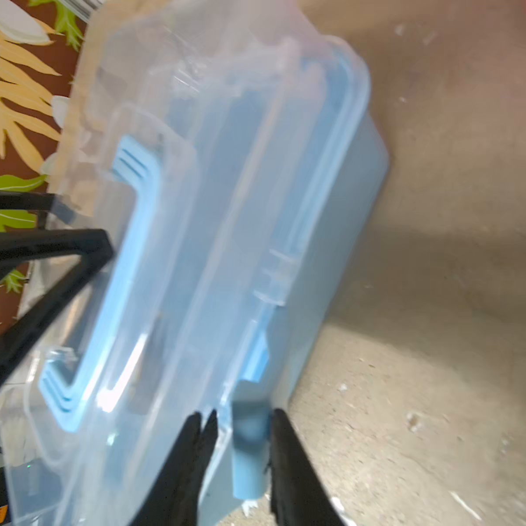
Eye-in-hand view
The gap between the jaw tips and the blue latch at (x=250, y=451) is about 0.8 centimetres.
